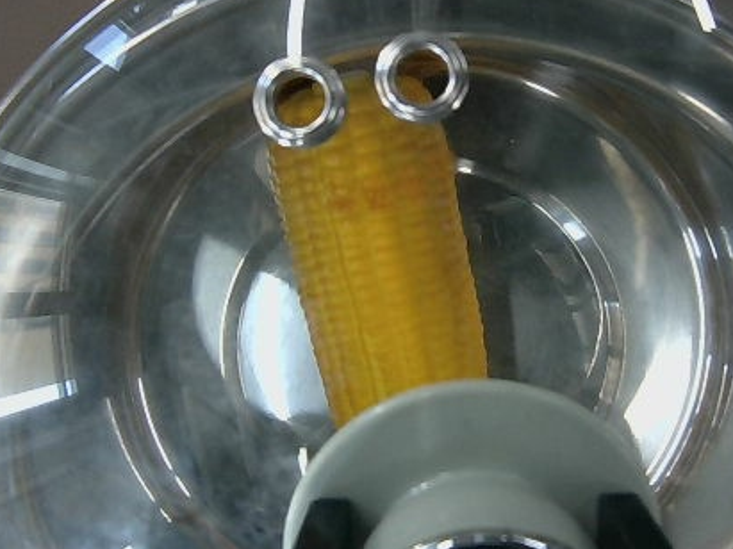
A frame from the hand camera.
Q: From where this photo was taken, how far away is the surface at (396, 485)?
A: Maybe 14.8 cm.
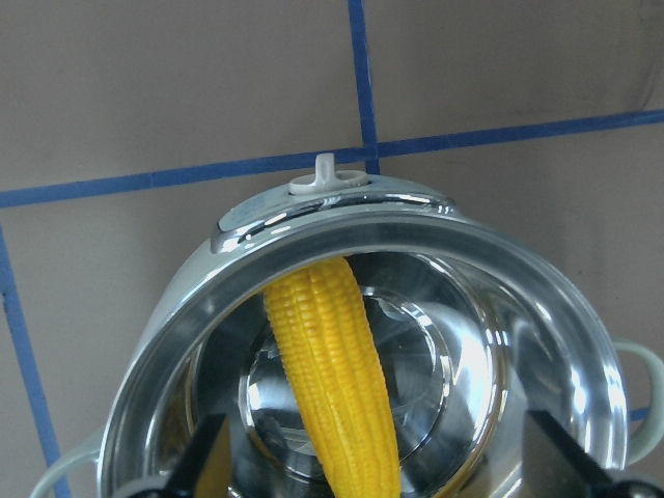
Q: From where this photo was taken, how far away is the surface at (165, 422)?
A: Maybe 20.7 cm.
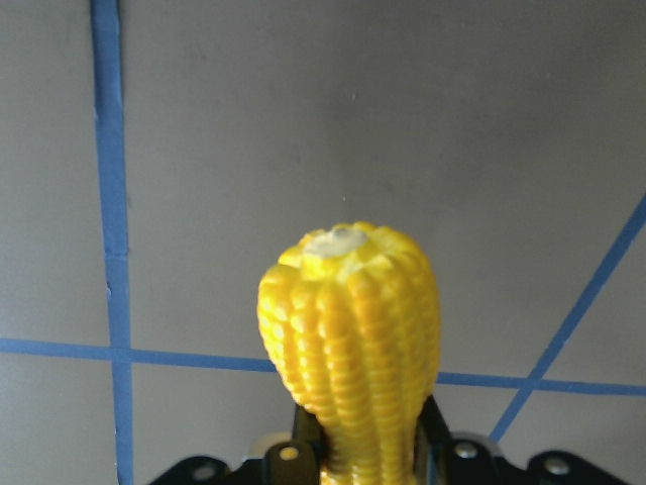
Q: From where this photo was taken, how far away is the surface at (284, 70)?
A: Maybe 17.1 cm.
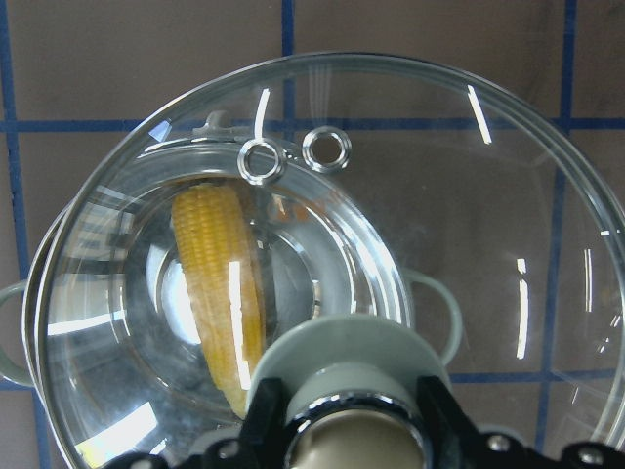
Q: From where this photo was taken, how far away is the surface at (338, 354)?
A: Maybe 14.5 cm.
